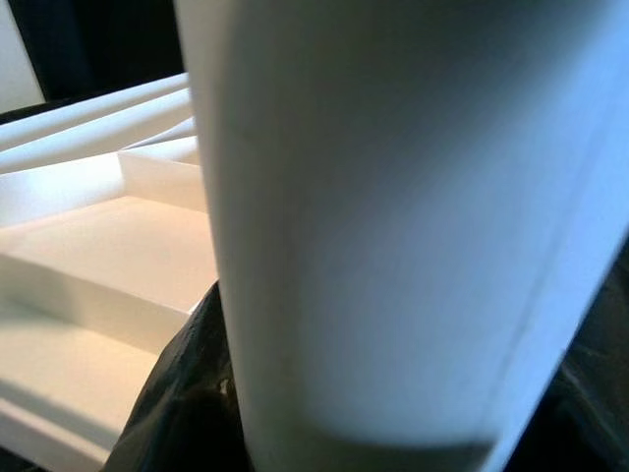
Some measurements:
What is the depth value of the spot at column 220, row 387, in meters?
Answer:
0.059m.
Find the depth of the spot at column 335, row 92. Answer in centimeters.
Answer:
4.3cm.
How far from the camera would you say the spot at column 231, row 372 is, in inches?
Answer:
2.4in.
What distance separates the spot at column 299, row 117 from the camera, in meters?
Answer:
0.045m.
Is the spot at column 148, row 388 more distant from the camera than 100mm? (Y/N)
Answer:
N.
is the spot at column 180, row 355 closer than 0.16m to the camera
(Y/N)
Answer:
Y.
